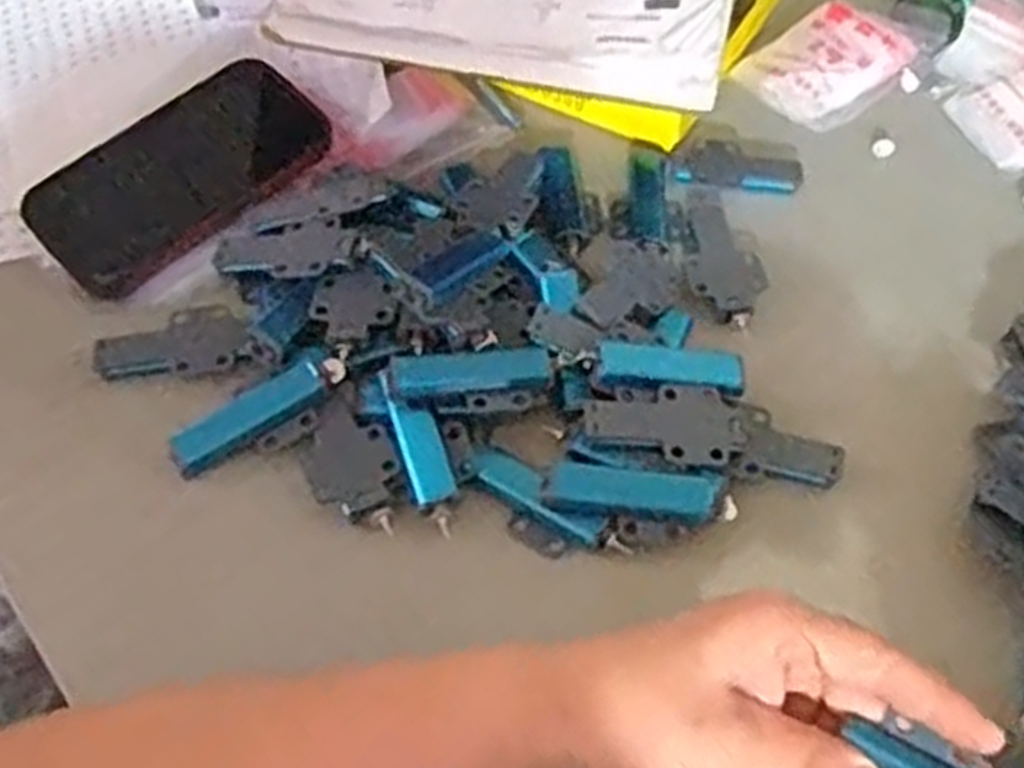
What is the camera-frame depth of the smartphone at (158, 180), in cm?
62.9
